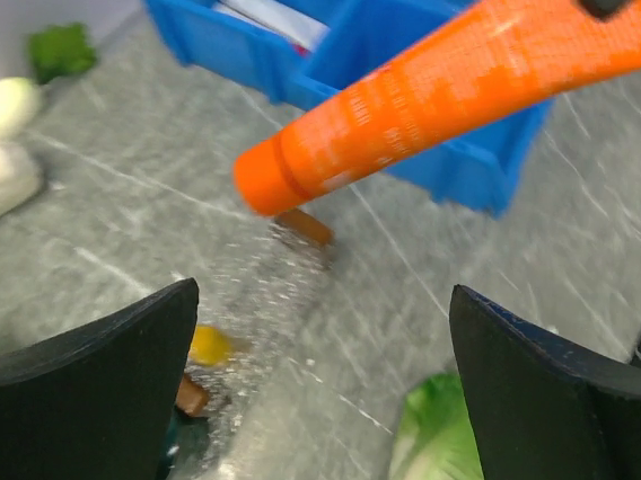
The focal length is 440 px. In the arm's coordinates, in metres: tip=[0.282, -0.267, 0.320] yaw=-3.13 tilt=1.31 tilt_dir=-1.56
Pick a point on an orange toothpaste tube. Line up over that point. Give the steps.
Orange toothpaste tube: at (526, 46)
Going straight down, the gripper lands at: (338, 390)
Error right in the image ≈ 0.062 m
Error up in the image ≈ 0.062 m
Image right, in the arm's axes = (cos(yaw), sin(yaw)) = (cos(-3.13), sin(-3.13)) = (-1.000, -0.012)
Image up, in the arm's axes = (-sin(yaw), cos(yaw)) = (0.012, -1.000)
Move = error right * image right + error up * image up = 0.062 * (-1.000, -0.012) + 0.062 * (0.012, -1.000) = (-0.061, -0.063) m
New position = tip + move = (0.282, -0.267) + (-0.061, -0.063) = (0.221, -0.330) m
Distance to move = sqrt((-0.061)^2 + (-0.063)^2) = 0.088 m
Lined up before the move (within 0.02 m)? 0.088 >= 0.02, so no
